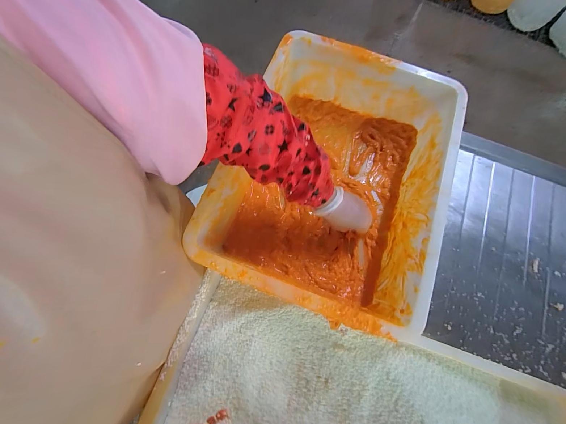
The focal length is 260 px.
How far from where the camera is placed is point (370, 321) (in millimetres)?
365

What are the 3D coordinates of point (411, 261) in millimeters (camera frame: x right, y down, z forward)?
(218, 83, 434)

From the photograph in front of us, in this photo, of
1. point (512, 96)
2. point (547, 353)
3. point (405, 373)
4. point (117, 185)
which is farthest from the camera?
point (512, 96)

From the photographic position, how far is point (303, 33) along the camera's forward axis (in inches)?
20.42

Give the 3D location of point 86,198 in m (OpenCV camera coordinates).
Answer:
(-0.143, -0.010, 0.186)

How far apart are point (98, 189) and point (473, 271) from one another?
658 millimetres

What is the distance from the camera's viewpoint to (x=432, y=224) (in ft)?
1.367

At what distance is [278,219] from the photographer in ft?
1.775

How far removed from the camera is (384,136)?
0.606 meters

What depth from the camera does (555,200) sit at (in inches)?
23.53

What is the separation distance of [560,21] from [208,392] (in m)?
2.842

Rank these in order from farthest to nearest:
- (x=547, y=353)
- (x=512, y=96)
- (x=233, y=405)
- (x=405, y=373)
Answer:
(x=512, y=96), (x=547, y=353), (x=233, y=405), (x=405, y=373)

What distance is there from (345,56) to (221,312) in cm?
54.5

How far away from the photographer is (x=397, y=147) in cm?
59.7

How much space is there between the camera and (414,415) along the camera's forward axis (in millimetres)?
358

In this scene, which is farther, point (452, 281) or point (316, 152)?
point (452, 281)

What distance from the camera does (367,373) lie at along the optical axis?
388 mm

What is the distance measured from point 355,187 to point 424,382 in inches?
14.37

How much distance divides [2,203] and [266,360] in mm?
389

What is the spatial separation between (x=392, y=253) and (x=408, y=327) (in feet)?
0.541

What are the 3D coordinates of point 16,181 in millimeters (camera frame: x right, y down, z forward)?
(-156, -18, 150)

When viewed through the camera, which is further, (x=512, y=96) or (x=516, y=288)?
(x=512, y=96)

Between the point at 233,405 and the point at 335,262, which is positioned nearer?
the point at 233,405
